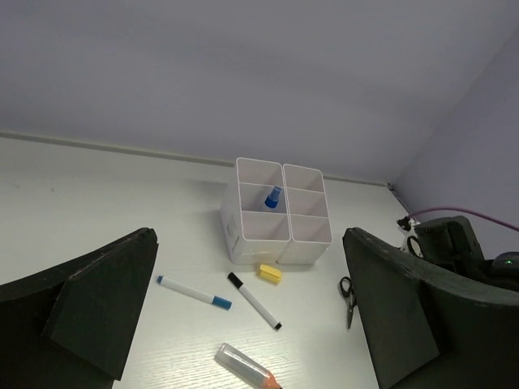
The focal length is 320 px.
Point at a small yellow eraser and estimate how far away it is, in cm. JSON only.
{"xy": [269, 273], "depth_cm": 56.5}
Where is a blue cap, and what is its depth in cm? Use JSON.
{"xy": [271, 202], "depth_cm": 57.4}
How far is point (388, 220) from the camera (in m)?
0.882
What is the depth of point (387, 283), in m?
0.102
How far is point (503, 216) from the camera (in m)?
0.782
